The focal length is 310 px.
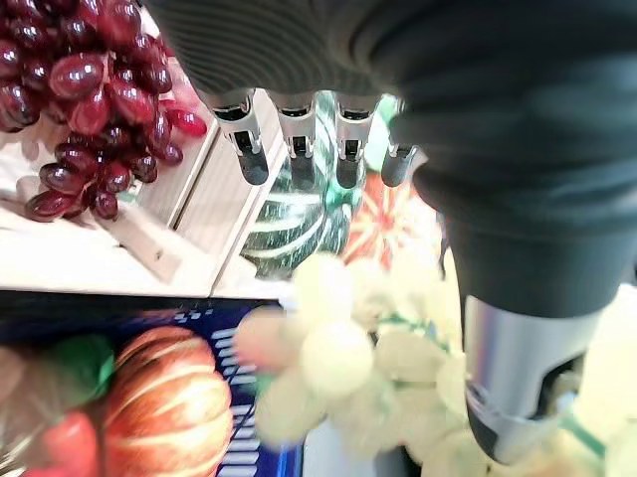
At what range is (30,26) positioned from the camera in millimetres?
200

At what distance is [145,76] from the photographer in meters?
0.23

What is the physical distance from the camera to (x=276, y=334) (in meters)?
0.14

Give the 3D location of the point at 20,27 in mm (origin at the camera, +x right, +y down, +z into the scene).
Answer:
(-198, -151, 198)

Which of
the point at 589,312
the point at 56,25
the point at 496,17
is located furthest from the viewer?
the point at 56,25

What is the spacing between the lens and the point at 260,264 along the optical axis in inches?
13.41

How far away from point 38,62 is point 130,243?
135 mm

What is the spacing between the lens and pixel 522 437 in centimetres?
8.0

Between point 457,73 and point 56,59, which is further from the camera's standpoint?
point 56,59

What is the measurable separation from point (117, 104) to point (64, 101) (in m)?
0.04

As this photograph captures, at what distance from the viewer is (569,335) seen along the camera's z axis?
0.07m

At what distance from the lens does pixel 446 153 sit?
0.188 ft

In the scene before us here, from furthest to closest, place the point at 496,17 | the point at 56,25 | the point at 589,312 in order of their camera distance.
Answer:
the point at 56,25
the point at 589,312
the point at 496,17

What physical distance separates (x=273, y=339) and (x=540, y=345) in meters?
0.10

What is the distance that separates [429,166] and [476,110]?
0.049 feet

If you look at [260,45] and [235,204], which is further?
[235,204]

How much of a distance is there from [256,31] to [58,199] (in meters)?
0.25

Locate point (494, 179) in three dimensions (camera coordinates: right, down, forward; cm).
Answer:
(2.9, -1.4, 5.4)

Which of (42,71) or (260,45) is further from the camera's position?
(42,71)

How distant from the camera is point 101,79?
0.21 m

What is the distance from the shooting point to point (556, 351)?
0.224ft

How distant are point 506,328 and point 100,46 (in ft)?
0.93

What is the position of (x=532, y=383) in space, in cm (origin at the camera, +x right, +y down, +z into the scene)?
(4.8, 2.9, 7.3)
